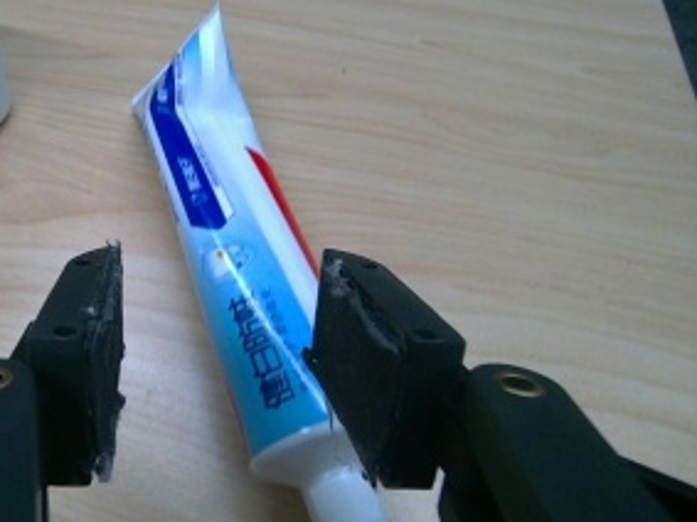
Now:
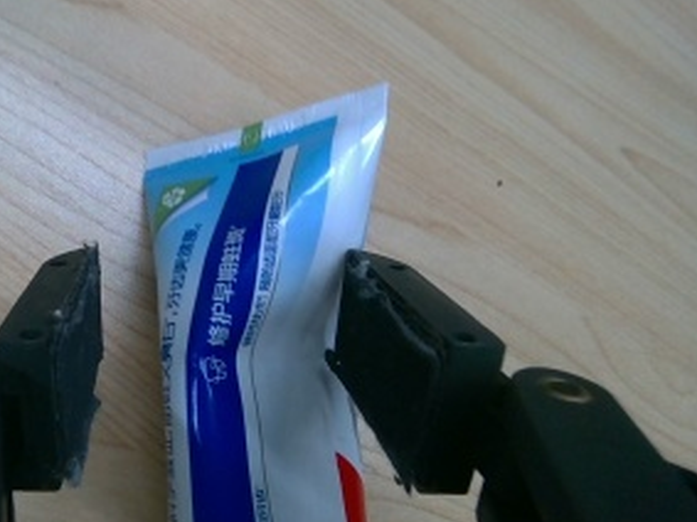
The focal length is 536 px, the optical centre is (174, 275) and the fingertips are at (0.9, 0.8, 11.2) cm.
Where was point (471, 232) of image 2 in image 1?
[333, 93]
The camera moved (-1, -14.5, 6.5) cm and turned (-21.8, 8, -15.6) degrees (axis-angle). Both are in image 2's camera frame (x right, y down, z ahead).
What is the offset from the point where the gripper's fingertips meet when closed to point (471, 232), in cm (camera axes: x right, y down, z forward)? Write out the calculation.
Match in image 1: (333, 93)
Lens distortion: small
Without the rotation = (333, 93) rotated by (21.8, -8, 15.6) degrees = (360, -111)
Parallax in y = -111 - 232 = -343 px
Pixels from centre = -111 - 275 = -386 px
Depth = (focal length · move down - pixels from centre · move ahead) / parallax = (536 · (-14.5) - (-386) · 6.5) / (-343) = (-7772 - (-2509)) / (-343) = -5263 / (-343) = 15.3 cm
Right of the camera = (x - centre x) · depth / focal length = (471 - 174) · 15.3 / 536 = 8.5 cm
Down from the camera = (y - centre y) · depth / focal length = (232 - 275) · 15.3 / 536 = -1.2 cm
From the fingertips = (right, down, depth) - fingertips = (8.5, -1.2, 15.3) - (0.9, 0.8, 11.2) = (7.6, -2.0, 4.1) cm
Between the fingers? no
